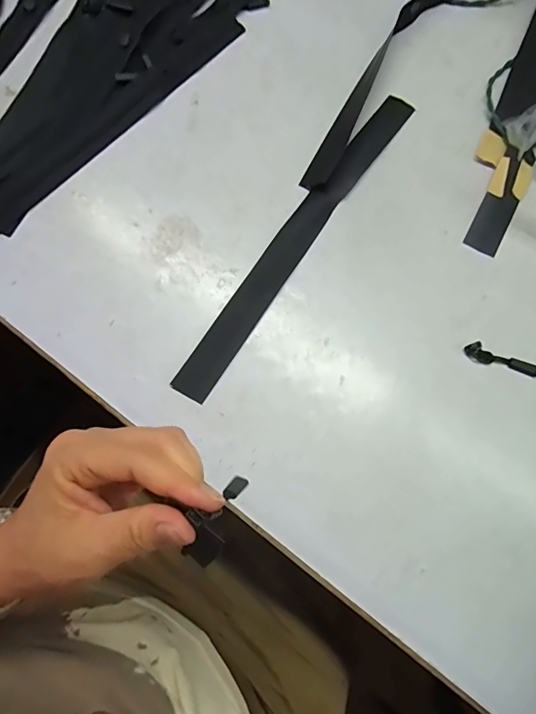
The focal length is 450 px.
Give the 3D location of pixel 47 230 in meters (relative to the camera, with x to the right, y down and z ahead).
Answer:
(-0.198, -0.114, 0.406)

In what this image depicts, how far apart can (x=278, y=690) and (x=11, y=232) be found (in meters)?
0.468

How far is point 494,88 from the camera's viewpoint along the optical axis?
0.447 meters

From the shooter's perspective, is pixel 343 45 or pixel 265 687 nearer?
pixel 265 687

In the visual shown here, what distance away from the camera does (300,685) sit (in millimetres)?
404

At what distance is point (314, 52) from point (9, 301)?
1.269 feet

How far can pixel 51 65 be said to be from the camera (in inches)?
17.72

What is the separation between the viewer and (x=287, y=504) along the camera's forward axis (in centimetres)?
34.7

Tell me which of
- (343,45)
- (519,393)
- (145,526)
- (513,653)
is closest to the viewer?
(145,526)

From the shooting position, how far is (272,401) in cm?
36.9

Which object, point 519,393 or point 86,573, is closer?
point 86,573

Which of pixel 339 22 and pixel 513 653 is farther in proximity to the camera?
pixel 339 22

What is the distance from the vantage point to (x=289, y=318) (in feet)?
1.268

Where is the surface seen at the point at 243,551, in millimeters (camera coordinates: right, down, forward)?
(-25, 194, 453)

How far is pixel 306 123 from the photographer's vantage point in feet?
1.437

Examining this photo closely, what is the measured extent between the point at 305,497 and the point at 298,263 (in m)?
0.198

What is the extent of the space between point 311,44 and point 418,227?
0.233 meters

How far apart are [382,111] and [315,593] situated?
479 millimetres

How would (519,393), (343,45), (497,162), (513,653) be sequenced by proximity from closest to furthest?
(513,653) → (519,393) → (497,162) → (343,45)

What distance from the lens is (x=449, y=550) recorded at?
1.127 ft

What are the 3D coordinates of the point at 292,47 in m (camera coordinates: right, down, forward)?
(0.025, -0.321, 0.466)

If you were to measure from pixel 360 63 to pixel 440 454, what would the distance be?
0.393 metres

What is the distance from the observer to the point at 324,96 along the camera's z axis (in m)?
0.449
